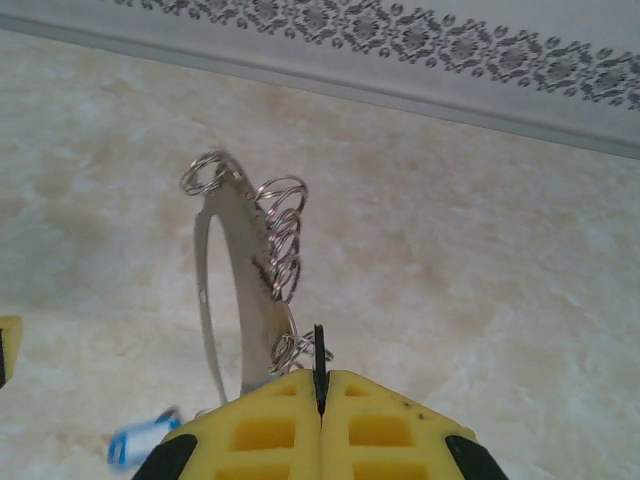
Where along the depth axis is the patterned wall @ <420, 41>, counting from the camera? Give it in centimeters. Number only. 46.4
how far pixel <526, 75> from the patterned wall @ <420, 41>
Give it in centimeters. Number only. 14.0
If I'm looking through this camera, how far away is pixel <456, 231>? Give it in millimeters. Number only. 440
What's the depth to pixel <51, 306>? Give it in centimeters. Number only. 36.6
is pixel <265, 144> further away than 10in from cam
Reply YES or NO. YES
